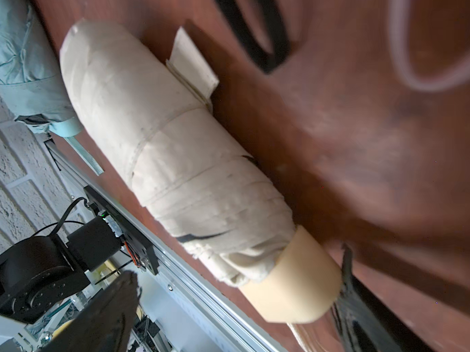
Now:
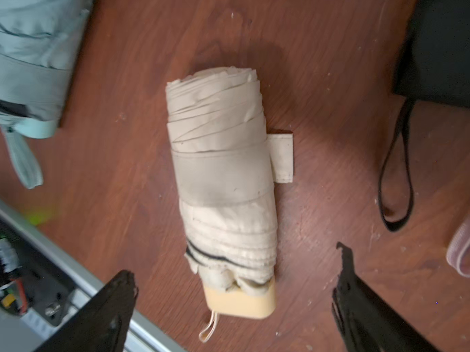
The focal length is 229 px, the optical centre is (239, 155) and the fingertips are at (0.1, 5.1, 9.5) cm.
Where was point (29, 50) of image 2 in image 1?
[13, 73]
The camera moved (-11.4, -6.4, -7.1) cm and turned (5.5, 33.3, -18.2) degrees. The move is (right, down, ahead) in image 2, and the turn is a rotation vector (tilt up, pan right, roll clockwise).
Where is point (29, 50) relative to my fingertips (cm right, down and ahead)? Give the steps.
Match in image 1: (13, 73)
Lens distortion: small
Without the rotation = (13, 73) rotated by (-5.5, -33.3, 18.2) degrees = (-507, -241)
Disparity in x = -507 - 29 = -536 px
Pixels from centre = -507 - 239 = -746 px
Depth = (focal length × move right - pixels from centre × move ahead) / disparity = (229 × (-11.4) - (-746) × (-7.1)) / (-536) = (-2610.6 - 5296.6) / (-536) = -7907.2 / (-536) = 14.8 cm
Right of the camera ≈ -13.7 cm
Down from the camera ≈ -6.3 cm
Offset = (right, down, depth) - fingertips = (-13.7, -6.3, 14.8) - (0.1, 5.1, 9.5) = (-13.8, -11.4, 5.3) cm
If I closed now, would that point be between the fingertips? no
